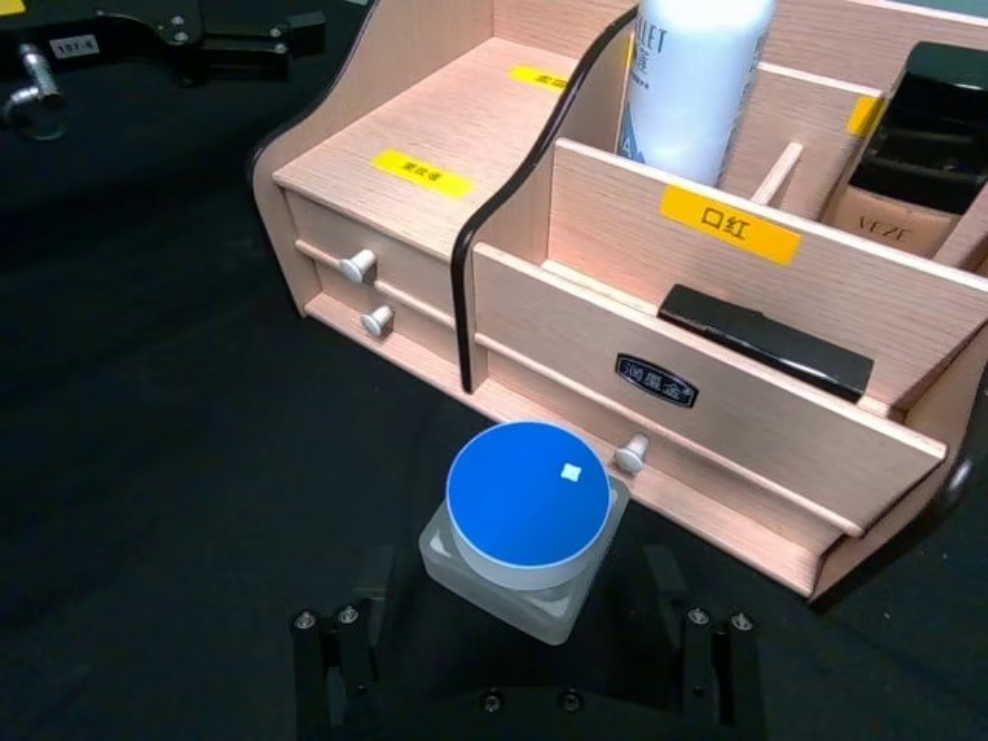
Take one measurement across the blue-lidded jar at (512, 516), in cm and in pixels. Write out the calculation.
True size ≈ 5.7 cm
Endpoints: (444, 486), (602, 557)
Apparent size = √((602 - 444)² + (557 - 486)²) = 173 px
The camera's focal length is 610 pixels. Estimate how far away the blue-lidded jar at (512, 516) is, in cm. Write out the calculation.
Distance from the camera = focal length × true size / apparent size = 610 × 5.7 / 173 = 20.1 cm
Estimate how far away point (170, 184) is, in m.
0.41
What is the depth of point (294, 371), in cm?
30.2
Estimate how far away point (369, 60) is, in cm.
28.6
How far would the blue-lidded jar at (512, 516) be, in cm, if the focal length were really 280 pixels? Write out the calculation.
Distance from the camera = focal length × true size / apparent size = 280 × 5.7 / 173 = 9.2 cm
